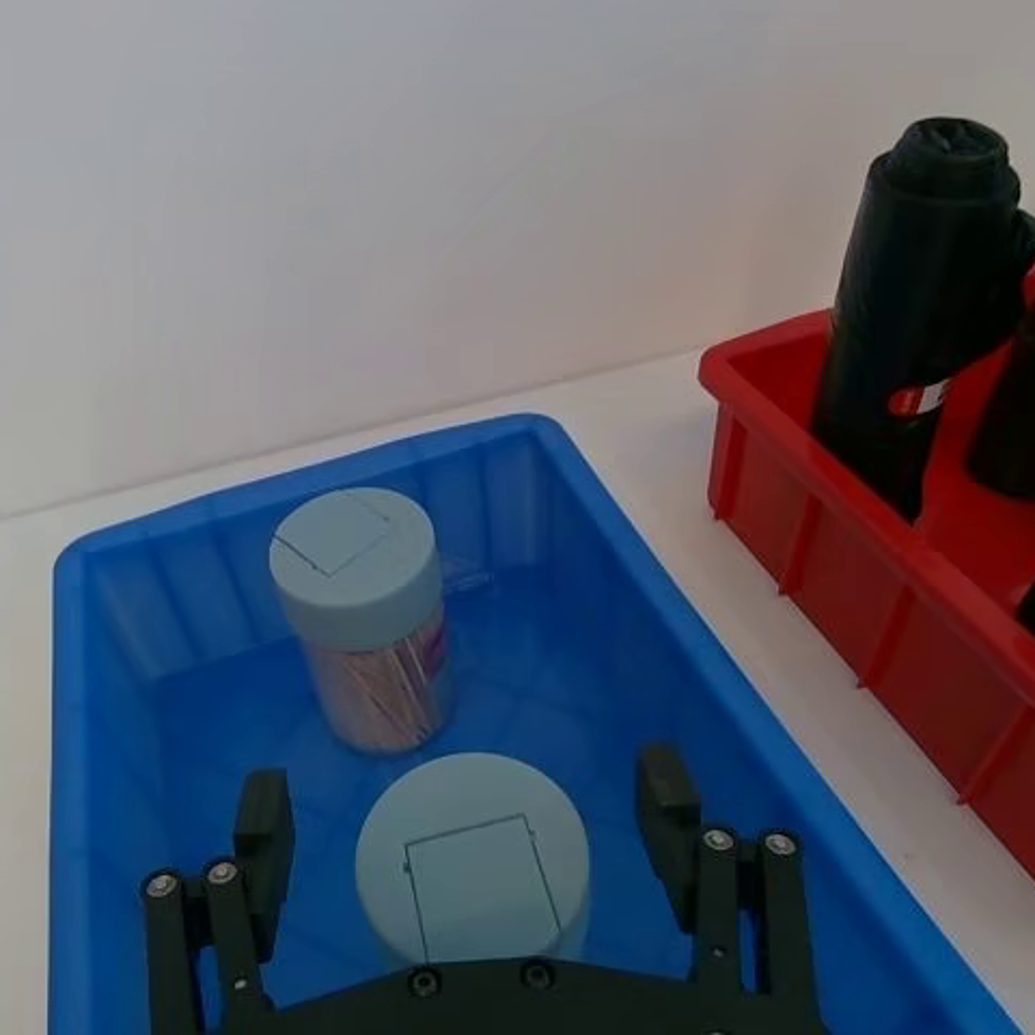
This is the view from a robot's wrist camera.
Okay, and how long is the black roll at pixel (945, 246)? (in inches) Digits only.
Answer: 4.1
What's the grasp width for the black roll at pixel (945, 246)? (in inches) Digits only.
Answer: 1.9
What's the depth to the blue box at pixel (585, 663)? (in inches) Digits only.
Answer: 11.7
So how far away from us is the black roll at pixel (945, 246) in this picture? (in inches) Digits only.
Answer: 8.8
